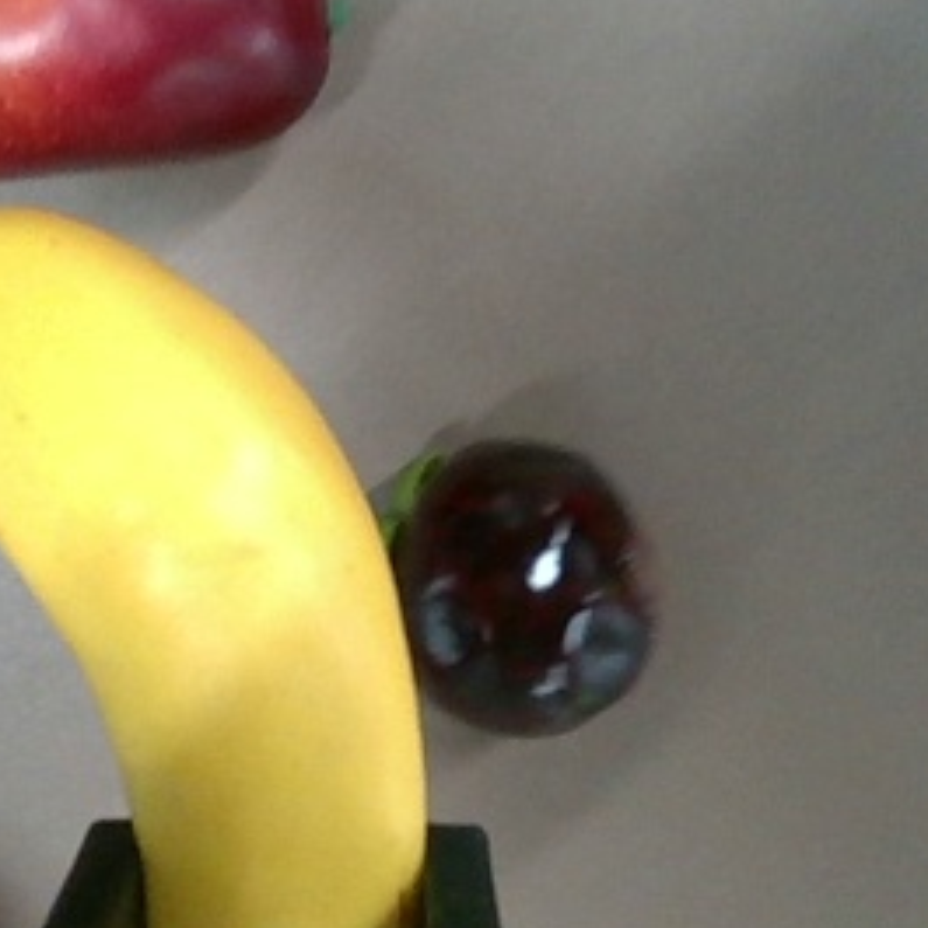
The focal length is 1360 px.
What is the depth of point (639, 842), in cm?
32.8
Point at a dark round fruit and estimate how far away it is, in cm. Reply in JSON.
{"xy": [516, 555], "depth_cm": 26.6}
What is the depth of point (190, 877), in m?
0.14
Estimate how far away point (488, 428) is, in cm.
31.2
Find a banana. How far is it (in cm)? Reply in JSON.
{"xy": [113, 425], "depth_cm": 13.6}
